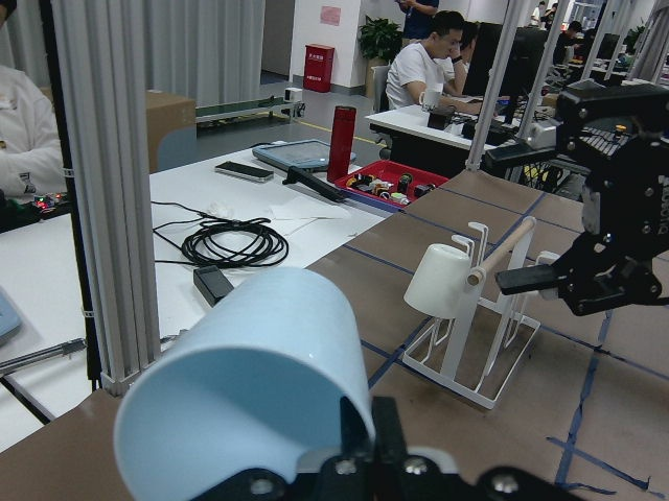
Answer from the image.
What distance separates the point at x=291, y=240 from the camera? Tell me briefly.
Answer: The camera is 1103 mm from the point at x=291, y=240.
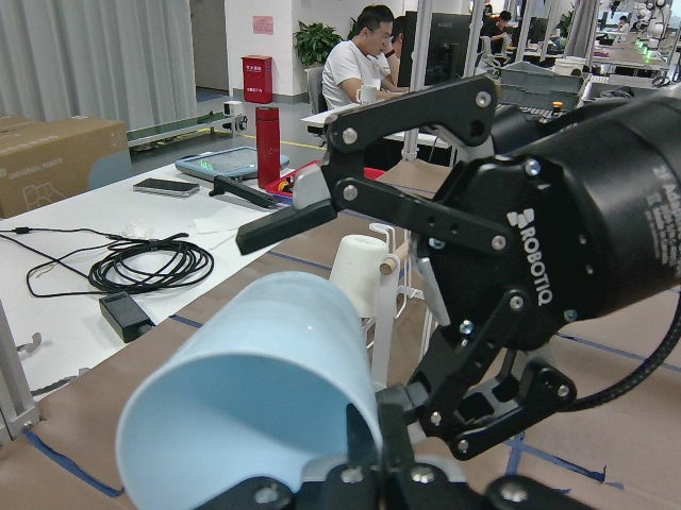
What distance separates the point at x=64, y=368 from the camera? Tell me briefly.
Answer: The camera is 692 mm from the point at x=64, y=368.
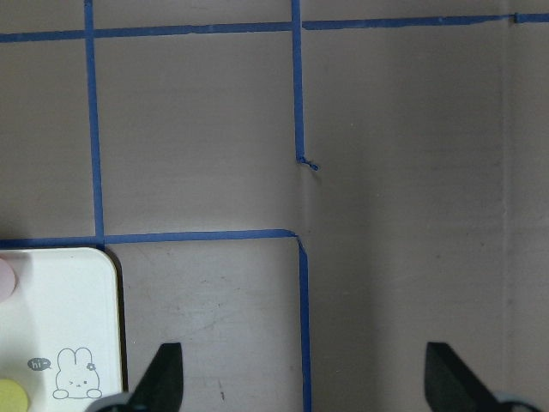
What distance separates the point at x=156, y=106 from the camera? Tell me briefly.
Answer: The camera is 460 mm from the point at x=156, y=106.
